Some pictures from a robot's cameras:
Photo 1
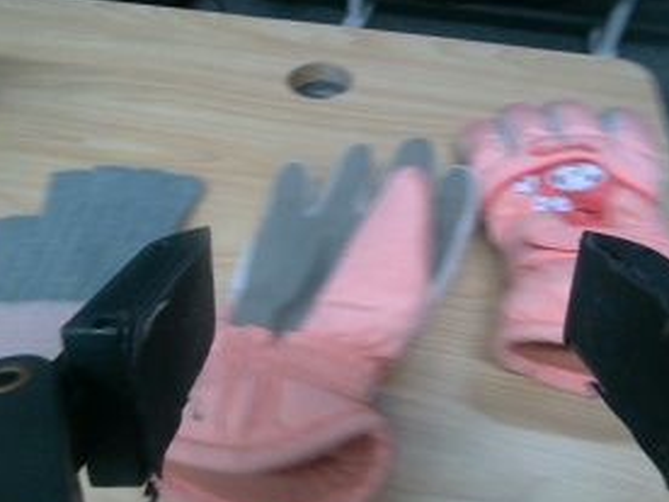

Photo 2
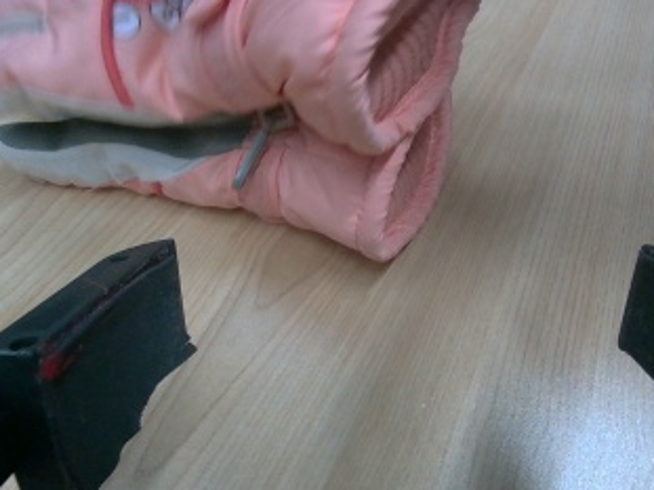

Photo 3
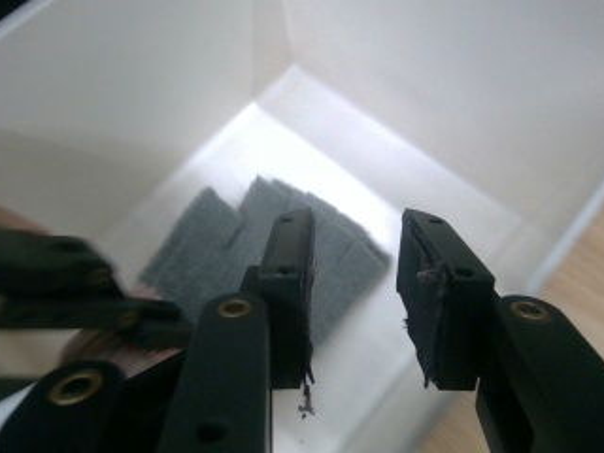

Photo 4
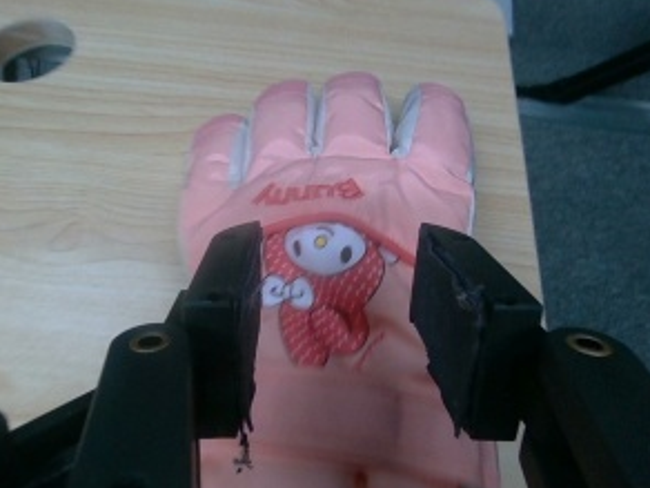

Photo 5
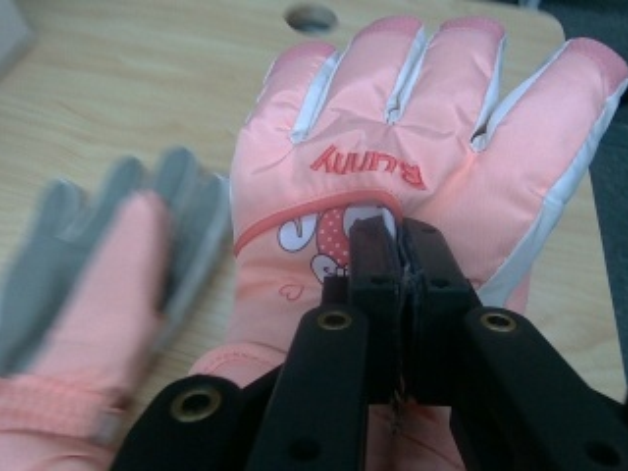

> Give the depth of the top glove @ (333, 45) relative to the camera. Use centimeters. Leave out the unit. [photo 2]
11.3
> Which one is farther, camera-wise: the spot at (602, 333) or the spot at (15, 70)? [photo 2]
spot at (15, 70)
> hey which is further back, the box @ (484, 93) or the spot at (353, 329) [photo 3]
spot at (353, 329)
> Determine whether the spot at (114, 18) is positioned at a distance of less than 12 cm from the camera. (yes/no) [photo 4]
No
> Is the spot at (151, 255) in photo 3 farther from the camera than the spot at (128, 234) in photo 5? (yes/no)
Yes
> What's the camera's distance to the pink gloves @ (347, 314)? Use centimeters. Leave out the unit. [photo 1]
21.3
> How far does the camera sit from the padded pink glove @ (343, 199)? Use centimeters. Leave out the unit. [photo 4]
14.8
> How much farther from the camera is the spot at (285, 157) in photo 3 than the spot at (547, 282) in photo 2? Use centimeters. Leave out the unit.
13.5
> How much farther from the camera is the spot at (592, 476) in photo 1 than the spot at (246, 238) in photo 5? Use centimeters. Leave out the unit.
7.7
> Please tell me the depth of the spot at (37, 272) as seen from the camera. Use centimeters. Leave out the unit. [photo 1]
27.1
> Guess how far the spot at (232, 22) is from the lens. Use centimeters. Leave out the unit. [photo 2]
12.7
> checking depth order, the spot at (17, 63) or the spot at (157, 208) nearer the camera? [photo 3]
spot at (17, 63)
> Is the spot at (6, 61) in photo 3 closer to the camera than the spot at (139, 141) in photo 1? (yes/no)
Yes
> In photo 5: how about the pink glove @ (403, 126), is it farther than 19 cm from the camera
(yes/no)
No
